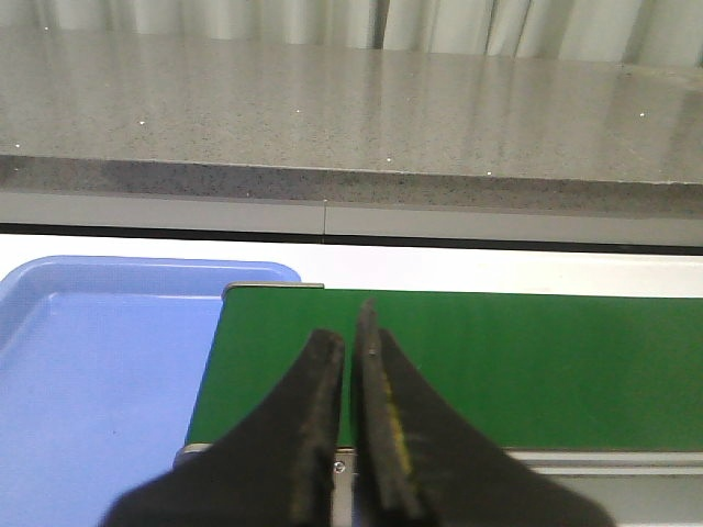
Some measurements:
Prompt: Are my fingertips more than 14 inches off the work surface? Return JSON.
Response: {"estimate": false}

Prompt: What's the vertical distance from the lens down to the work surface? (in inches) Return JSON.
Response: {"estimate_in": 9.7}

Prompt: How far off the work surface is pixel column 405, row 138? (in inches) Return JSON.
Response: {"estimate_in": 0.0}

